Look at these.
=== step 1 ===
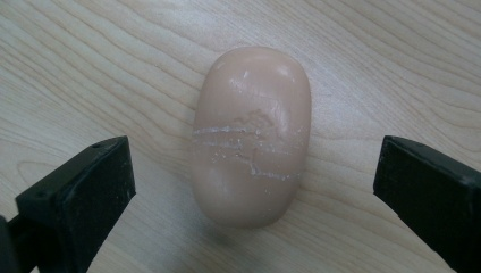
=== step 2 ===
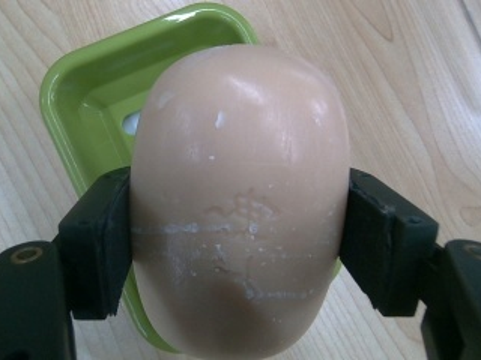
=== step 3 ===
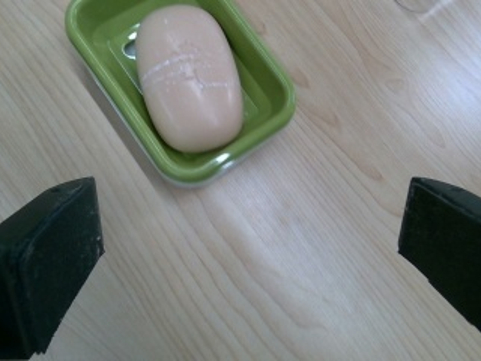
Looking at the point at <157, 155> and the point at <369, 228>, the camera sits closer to the point at <157, 155>.
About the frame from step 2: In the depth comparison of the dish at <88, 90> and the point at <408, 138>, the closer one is the dish at <88, 90>.
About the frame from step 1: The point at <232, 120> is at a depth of 4.5 inches.
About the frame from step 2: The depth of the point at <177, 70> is 2.8 inches.
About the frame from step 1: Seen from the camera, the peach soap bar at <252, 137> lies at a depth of 4.5 inches.
